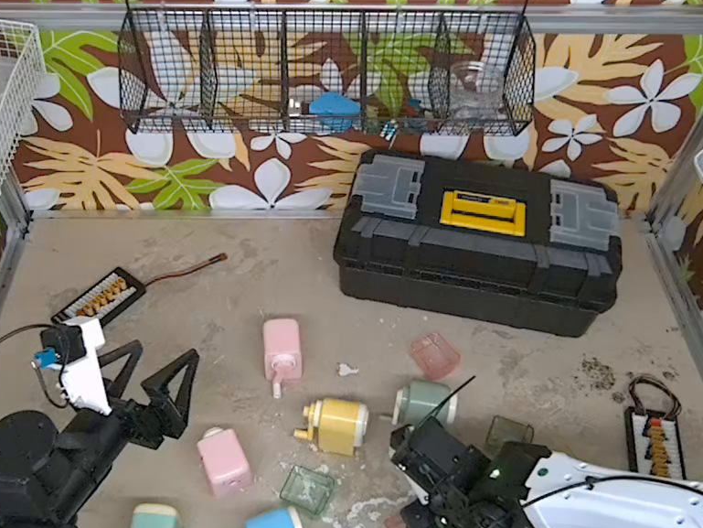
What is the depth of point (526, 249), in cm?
94.3
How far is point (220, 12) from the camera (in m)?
0.925
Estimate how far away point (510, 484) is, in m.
0.613
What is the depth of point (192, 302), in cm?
111.2
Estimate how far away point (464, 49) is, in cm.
97.5
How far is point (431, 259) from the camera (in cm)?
97.2
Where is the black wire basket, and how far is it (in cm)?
(374, 61), 99.2 cm
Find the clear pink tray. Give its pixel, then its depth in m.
(436, 359), 1.035 m
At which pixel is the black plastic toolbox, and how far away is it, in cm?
(513, 244), 95.4 cm
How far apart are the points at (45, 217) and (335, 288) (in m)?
0.579
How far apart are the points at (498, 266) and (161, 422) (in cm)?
53.8
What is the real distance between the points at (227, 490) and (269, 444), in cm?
10.8
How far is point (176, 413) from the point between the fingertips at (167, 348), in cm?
9.0
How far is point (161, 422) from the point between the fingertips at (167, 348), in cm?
9.3
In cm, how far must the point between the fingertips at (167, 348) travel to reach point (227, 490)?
24.8
